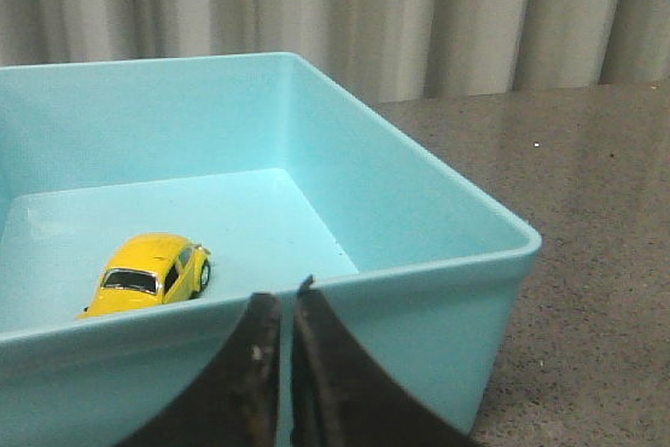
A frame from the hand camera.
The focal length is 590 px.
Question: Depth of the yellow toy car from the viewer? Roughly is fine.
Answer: 30 centimeters

